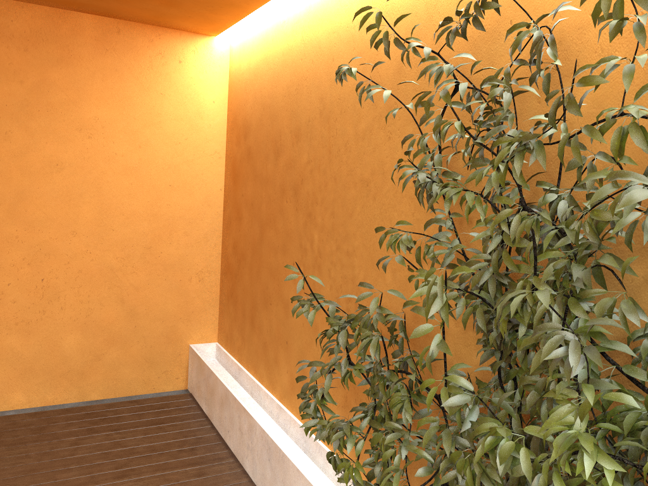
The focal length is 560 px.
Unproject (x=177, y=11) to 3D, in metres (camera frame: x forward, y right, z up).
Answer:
(3.96, -1.03, 1.63)

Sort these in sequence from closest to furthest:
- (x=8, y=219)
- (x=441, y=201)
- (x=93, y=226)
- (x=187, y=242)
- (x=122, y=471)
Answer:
(x=441, y=201) → (x=122, y=471) → (x=8, y=219) → (x=93, y=226) → (x=187, y=242)

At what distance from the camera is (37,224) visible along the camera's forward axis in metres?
4.19

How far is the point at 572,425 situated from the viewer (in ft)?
3.90

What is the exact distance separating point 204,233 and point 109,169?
0.92 meters

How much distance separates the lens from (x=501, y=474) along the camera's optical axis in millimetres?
1287

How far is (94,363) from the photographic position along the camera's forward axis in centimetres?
451

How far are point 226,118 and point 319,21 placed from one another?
1716mm

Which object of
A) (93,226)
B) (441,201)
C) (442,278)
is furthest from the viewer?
(93,226)

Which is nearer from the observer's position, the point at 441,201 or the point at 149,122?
the point at 441,201

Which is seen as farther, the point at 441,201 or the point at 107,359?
the point at 107,359

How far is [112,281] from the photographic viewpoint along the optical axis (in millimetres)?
4492

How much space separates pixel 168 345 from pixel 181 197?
1.26 meters

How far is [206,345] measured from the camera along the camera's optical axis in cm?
490

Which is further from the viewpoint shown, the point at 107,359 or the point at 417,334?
the point at 107,359

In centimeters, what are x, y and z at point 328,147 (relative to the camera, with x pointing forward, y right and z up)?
(315, 2, 54)

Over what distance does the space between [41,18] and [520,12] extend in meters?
3.53

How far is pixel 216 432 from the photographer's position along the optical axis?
4.09m

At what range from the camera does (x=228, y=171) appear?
4.71 meters

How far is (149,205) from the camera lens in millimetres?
4547

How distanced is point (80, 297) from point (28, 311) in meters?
0.37

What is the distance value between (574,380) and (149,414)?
363 centimetres

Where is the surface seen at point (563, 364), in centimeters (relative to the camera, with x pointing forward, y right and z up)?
(130, 55, -28)
